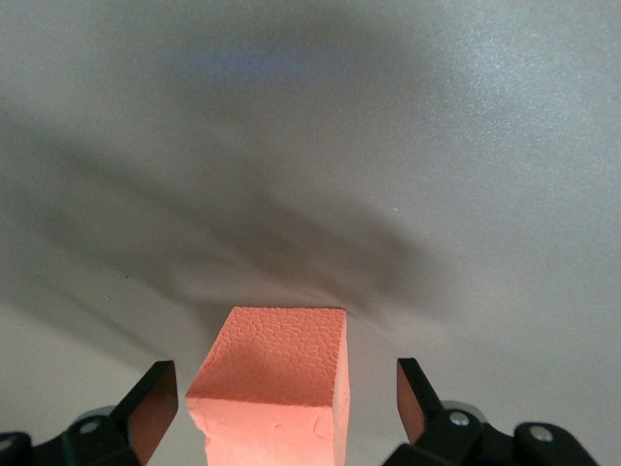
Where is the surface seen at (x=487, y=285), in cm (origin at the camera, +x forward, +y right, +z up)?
(16.5, 7.7, -2.3)

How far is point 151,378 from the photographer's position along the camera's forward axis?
13.6cm

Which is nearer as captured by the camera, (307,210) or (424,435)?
(424,435)

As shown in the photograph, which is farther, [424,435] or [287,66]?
[287,66]

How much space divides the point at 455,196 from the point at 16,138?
19.6 cm

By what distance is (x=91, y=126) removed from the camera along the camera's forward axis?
0.162m

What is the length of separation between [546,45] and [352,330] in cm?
14.0

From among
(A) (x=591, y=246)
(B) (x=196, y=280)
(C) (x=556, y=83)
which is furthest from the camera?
(B) (x=196, y=280)

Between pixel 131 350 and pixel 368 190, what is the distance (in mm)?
166

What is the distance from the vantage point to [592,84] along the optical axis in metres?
0.127

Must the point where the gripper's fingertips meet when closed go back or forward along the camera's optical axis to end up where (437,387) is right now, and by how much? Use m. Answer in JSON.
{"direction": "forward", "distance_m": 0.030}

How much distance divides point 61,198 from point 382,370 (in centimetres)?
18.1

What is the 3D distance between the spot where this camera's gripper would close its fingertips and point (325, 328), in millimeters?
24

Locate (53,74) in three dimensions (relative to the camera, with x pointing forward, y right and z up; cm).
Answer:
(15.4, -10.8, 6.6)

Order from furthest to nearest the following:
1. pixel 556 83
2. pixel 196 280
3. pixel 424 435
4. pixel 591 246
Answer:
pixel 196 280
pixel 591 246
pixel 556 83
pixel 424 435

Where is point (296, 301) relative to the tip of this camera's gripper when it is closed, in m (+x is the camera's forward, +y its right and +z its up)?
(0.020, 0.003, 0.027)

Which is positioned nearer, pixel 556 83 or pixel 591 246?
pixel 556 83

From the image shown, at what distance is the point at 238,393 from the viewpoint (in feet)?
0.458

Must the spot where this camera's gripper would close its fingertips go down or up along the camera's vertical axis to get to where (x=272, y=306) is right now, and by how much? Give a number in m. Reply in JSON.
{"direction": "up", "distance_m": 0.024}

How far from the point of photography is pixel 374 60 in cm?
13.5

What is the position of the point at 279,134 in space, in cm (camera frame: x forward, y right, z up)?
(15.1, -1.3, 4.0)

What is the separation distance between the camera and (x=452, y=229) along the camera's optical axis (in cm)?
15.7

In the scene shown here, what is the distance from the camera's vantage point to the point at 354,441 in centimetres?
22.0

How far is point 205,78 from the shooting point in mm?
146

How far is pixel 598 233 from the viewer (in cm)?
14.8

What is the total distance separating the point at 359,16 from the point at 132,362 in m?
0.216

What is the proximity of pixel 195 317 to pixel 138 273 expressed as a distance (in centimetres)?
3.7
